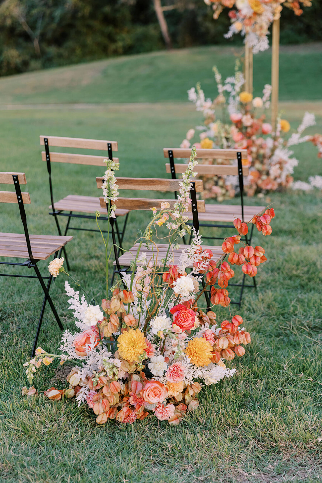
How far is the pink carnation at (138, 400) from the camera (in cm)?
210.2
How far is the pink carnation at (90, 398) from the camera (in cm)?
214.6
